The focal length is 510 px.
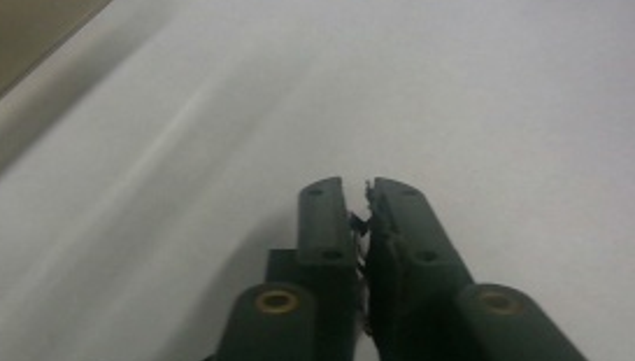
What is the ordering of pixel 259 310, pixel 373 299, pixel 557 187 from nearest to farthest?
pixel 259 310 < pixel 373 299 < pixel 557 187

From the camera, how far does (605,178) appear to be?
134 millimetres

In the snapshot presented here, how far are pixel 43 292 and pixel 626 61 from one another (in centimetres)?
17.0

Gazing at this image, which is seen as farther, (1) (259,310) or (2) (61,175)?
(2) (61,175)

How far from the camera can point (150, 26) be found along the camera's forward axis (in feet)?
0.464

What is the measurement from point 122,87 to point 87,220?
37mm

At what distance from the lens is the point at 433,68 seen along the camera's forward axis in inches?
5.71

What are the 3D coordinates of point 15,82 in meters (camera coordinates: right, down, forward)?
(-0.078, -0.025, 0.129)

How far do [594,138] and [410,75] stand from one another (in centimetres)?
5.3

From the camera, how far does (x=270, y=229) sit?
0.387ft

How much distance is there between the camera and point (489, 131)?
0.451 ft

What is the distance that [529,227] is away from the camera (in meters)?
0.126

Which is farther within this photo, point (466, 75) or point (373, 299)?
point (466, 75)

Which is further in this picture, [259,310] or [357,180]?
[357,180]

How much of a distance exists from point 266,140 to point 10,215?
62 millimetres

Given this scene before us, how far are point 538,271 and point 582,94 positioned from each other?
0.058 m

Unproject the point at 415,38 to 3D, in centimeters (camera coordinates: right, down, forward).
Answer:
(2.8, -4.1, 14.9)

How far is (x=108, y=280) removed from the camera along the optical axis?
109 mm

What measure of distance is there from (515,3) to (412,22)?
0.115 ft

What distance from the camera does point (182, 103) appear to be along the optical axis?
131 millimetres

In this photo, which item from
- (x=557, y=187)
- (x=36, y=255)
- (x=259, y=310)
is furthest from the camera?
(x=557, y=187)

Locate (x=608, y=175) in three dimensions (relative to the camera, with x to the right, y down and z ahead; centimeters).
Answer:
(7.7, -0.1, 13.5)

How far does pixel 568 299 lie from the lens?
0.388ft
